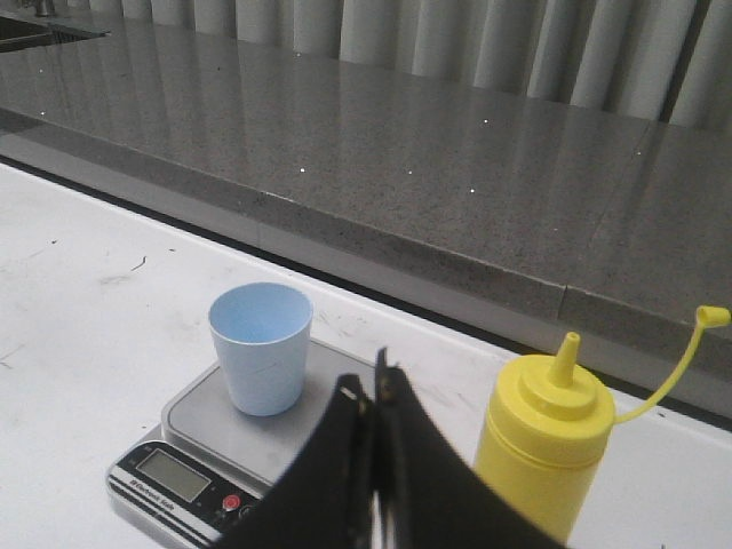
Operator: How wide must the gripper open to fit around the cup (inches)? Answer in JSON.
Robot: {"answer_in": 2.5}
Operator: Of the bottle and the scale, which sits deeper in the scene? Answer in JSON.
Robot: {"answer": "scale"}
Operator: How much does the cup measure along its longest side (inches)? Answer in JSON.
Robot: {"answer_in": 3.9}
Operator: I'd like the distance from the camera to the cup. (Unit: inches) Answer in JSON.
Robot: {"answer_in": 17.2}
